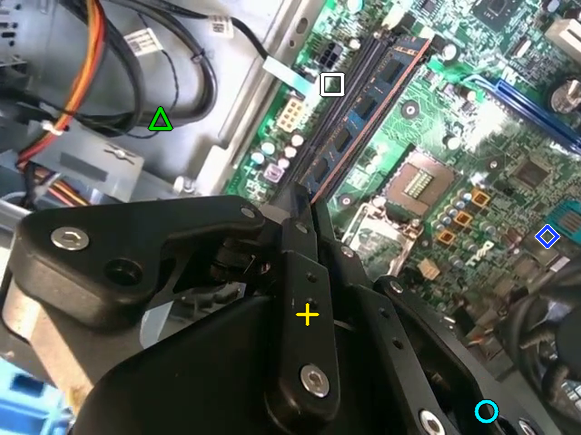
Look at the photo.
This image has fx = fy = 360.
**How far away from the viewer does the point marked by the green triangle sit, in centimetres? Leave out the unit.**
23.4

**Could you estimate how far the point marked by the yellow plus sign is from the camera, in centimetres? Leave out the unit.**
7.8

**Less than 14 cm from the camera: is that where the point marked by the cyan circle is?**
Yes

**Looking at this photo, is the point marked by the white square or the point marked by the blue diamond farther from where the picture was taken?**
point marked by the blue diamond

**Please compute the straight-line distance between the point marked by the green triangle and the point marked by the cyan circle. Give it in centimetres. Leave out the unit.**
22.9

